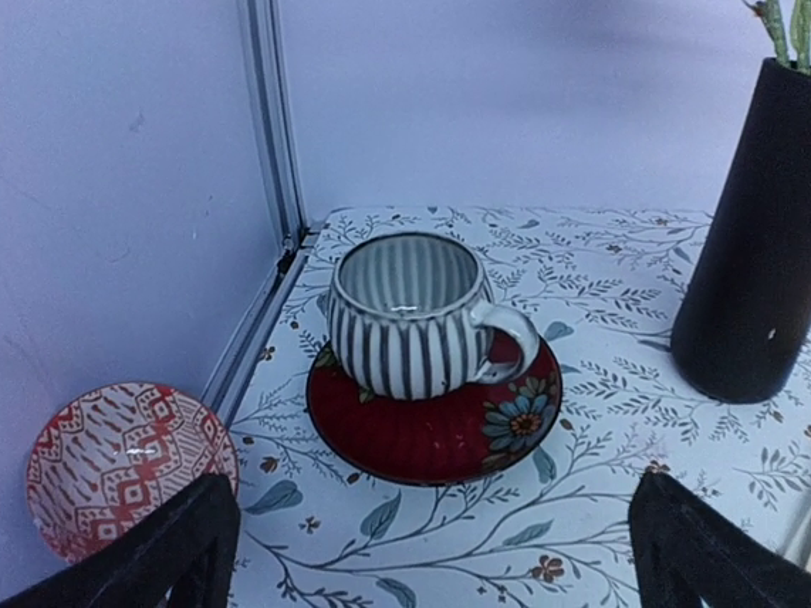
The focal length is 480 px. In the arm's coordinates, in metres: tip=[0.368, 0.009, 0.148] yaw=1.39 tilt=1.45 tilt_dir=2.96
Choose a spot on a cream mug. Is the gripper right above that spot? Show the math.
Cream mug: at (412, 284)
Going straight down, the gripper lands: below the picture
Error right in the picture: about -0.018 m
Error up in the picture: about 0.213 m
Picture right, in the arm's axes = (cos(yaw), sin(yaw)) = (cos(1.39), sin(1.39)) = (0.180, 0.984)
Picture up, in the arm's axes = (-sin(yaw), cos(yaw)) = (-0.984, 0.180)
Move = error right * picture right + error up * picture up = -0.018 * (0.180, 0.984) + 0.213 * (-0.984, 0.180) = (-0.213, 0.021) m
New position = tip + move = (0.368, 0.009) + (-0.213, 0.021) = (0.155, 0.030) m
Length of the move = sqrt((-0.213)^2 + 0.021^2) = 0.214 m
Lined up (within 0.02 m)? 0.214 >= 0.02, so no
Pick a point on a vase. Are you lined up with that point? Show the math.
Vase: at (787, 199)
Going straight down, the gripper lands: below the picture
Error right in the picture: about 0.185 m
Error up in the picture: about 0.141 m
Picture right, in the arm's axes = (cos(yaw), sin(yaw)) = (cos(1.39), sin(1.39)) = (0.180, 0.984)
Picture up, in the arm's axes = (-sin(yaw), cos(yaw)) = (-0.984, 0.180)
Move = error right * picture right + error up * picture up = 0.185 * (0.180, 0.984) + 0.141 * (-0.984, 0.180) = (-0.105, 0.207) m
New position = tip + move = (0.368, 0.009) + (-0.105, 0.207) = (0.263, 0.216) m
Length of the move = sqrt((-0.105)^2 + 0.207^2) = 0.232 m
Lined up (within 0.02 m)? 0.232 >= 0.02, so no
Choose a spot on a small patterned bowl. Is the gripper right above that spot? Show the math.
Small patterned bowl: at (128, 443)
Going straight down, the gripper lands: below the picture
Error right in the picture: about -0.185 m
Error up in the picture: about 0.089 m
Picture right, in the arm's axes = (cos(yaw), sin(yaw)) = (cos(1.39), sin(1.39)) = (0.180, 0.984)
Picture up, in the arm's axes = (-sin(yaw), cos(yaw)) = (-0.984, 0.180)
Move = error right * picture right + error up * picture up = -0.185 * (0.180, 0.984) + 0.089 * (-0.984, 0.180) = (-0.121, -0.166) m
New position = tip + move = (0.368, 0.009) + (-0.121, -0.166) = (0.247, -0.157) m
Length of the move = sqrt((-0.121)^2 + (-0.166)^2) = 0.205 m
Lined up (within 0.02 m)? 0.205 >= 0.02, so no
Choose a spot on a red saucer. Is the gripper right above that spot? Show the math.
Red saucer: at (469, 433)
Going straight down, the gripper lands: below the picture
Error right in the picture: about 0.016 m
Error up in the picture: about 0.123 m
Picture right, in the arm's axes = (cos(yaw), sin(yaw)) = (cos(1.39), sin(1.39)) = (0.180, 0.984)
Picture up, in the arm's axes = (-sin(yaw), cos(yaw)) = (-0.984, 0.180)
Move = error right * picture right + error up * picture up = 0.016 * (0.180, 0.984) + 0.123 * (-0.984, 0.180) = (-0.118, 0.038) m
New position = tip + move = (0.368, 0.009) + (-0.118, 0.038) = (0.250, 0.047) m
Length of the move = sqrt((-0.118)^2 + 0.038^2) = 0.124 m
Lined up (within 0.02 m)? 0.124 >= 0.02, so no
